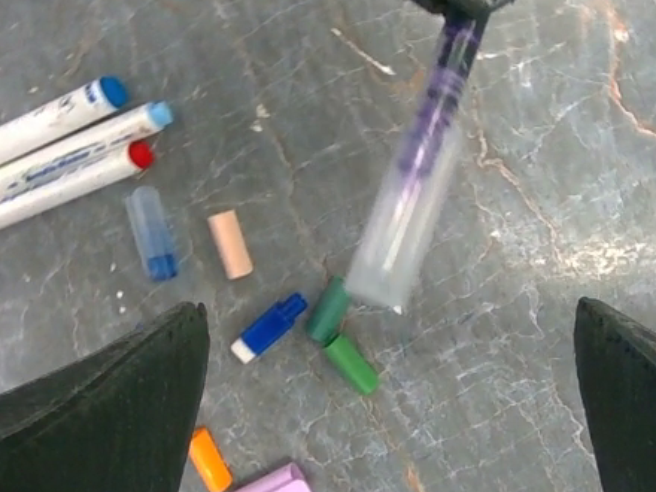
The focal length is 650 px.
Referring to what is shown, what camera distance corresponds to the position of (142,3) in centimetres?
29.6

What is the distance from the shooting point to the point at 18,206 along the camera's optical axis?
30.7 cm

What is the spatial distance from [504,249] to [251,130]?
12.9cm

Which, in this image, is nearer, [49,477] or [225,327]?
[49,477]

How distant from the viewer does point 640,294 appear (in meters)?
0.291

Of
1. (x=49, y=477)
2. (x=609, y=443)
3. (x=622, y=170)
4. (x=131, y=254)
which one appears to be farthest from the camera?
(x=131, y=254)

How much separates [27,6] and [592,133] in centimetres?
26.2

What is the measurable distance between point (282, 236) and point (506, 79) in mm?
125

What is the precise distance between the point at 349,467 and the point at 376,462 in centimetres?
1.3

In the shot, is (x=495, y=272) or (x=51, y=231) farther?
(x=51, y=231)

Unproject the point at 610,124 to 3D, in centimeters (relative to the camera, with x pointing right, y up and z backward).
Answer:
(12.9, 5.6, -28.1)

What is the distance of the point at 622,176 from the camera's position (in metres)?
0.284

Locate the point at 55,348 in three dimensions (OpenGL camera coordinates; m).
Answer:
(-0.130, -0.049, -0.327)

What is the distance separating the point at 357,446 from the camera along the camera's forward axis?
1.043ft

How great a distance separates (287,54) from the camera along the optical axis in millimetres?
293

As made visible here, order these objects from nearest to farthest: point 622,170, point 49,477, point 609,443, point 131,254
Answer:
point 49,477, point 609,443, point 622,170, point 131,254

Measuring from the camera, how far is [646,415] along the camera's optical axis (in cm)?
10.0

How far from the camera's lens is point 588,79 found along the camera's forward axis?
279 millimetres

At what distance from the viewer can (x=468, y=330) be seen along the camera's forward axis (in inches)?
11.92

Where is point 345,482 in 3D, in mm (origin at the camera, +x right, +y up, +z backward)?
(9, -117, -322)

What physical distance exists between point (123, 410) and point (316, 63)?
8.56 inches

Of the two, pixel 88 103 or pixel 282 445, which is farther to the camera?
pixel 282 445

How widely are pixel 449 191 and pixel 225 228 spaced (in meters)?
0.103
